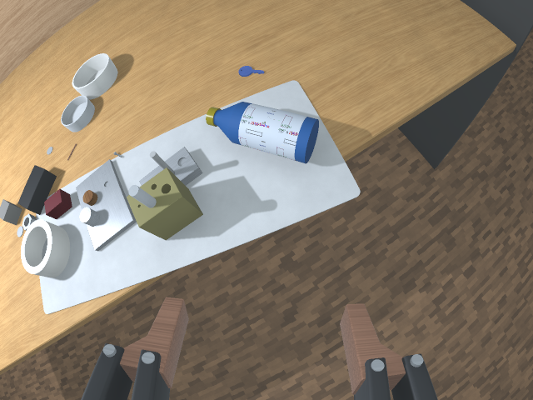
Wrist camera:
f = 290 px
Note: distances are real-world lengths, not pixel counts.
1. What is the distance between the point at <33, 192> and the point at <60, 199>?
About 9 centimetres
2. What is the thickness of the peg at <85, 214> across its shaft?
About 3 centimetres
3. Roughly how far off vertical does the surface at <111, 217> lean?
About 90°
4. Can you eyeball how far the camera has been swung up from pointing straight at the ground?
About 22°
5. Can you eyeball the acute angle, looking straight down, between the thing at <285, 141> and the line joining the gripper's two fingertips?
About 20°
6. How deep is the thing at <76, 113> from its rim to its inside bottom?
About 2 centimetres
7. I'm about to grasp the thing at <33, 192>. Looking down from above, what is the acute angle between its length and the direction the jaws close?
About 73°
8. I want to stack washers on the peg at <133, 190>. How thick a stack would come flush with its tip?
About 4 centimetres
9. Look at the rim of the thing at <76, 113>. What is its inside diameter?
About 8 centimetres
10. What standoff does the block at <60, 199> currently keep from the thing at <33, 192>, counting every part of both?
About 4 centimetres
